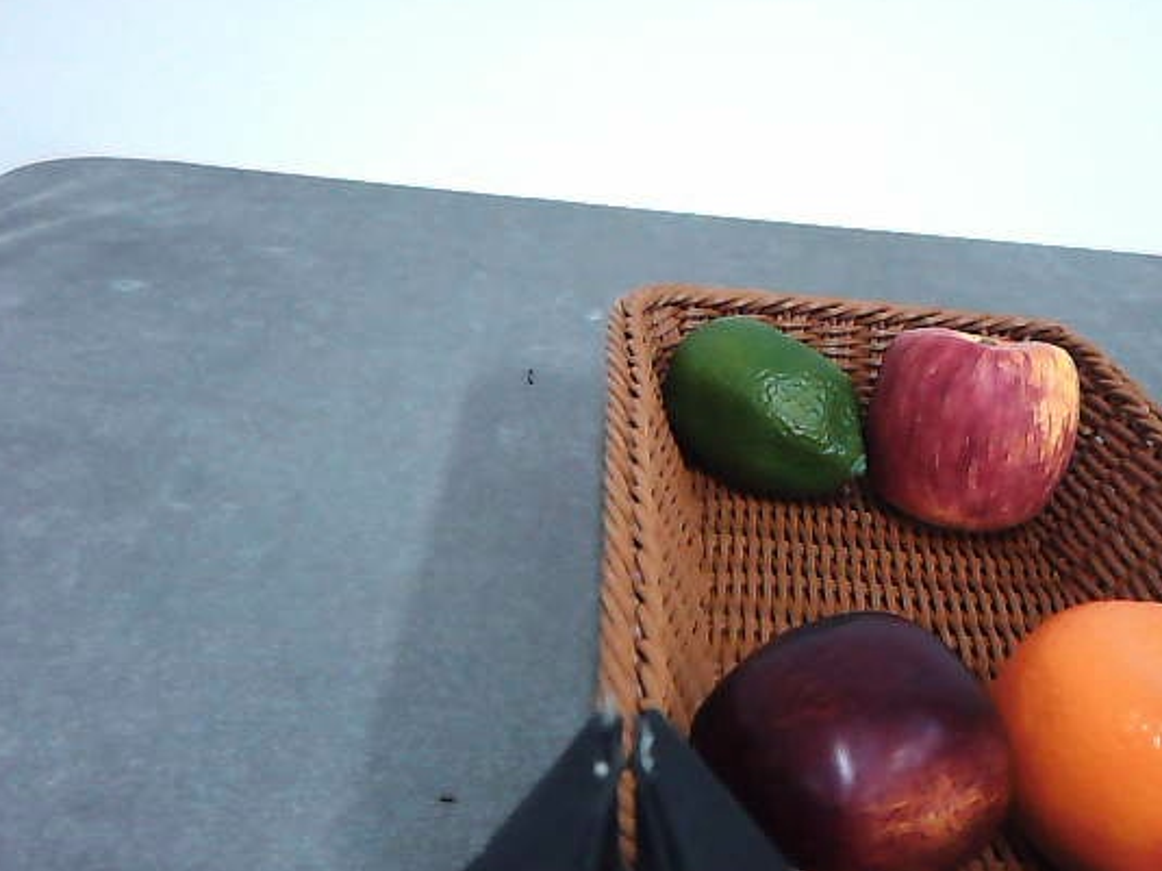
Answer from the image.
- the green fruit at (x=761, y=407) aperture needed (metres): 0.081
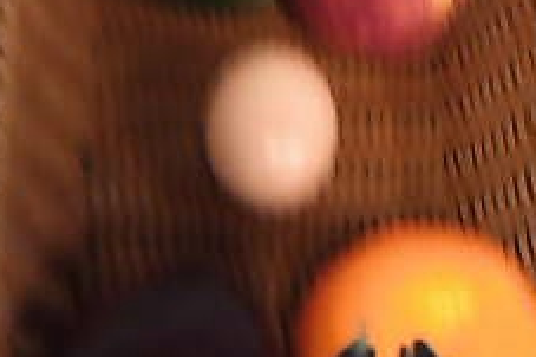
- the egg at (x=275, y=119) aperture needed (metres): 0.042
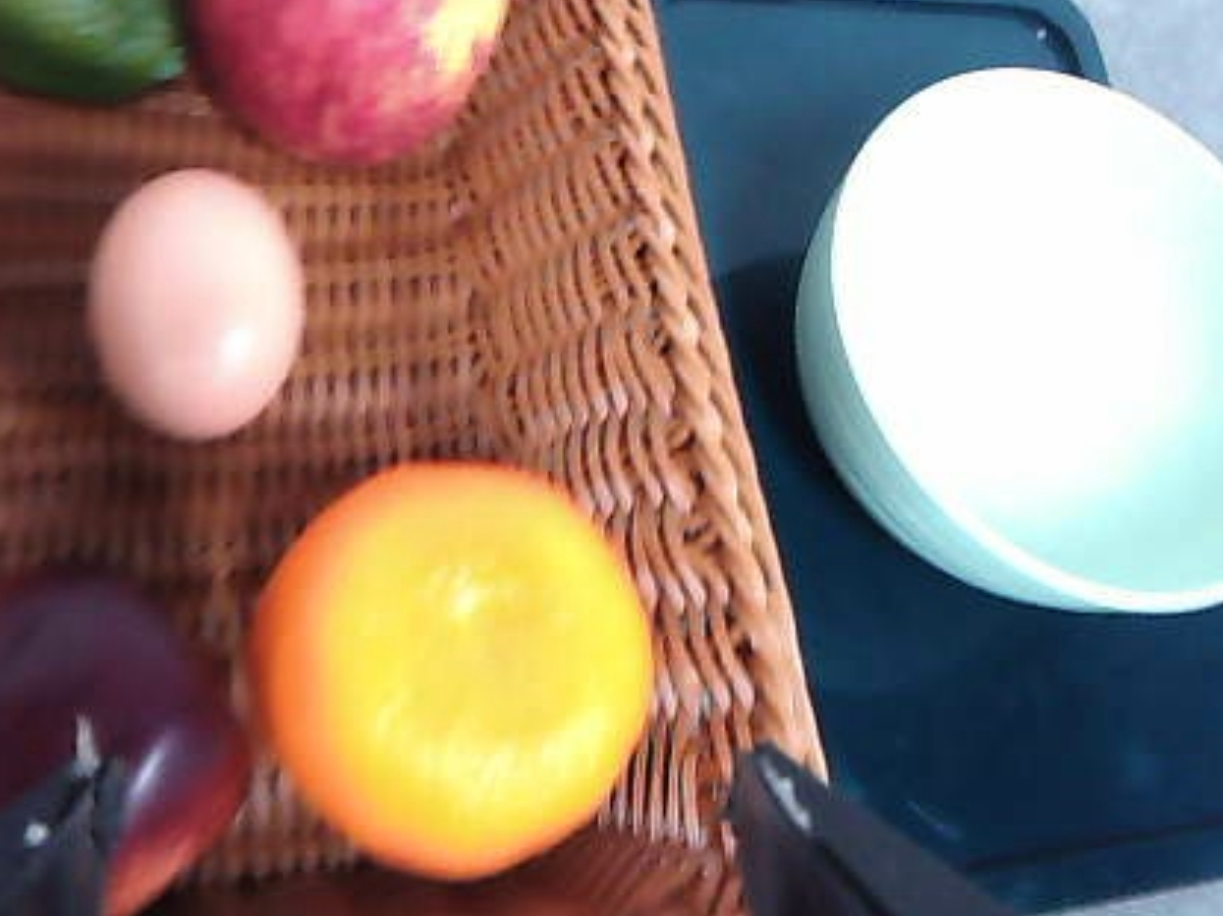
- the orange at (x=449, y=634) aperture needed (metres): 0.074
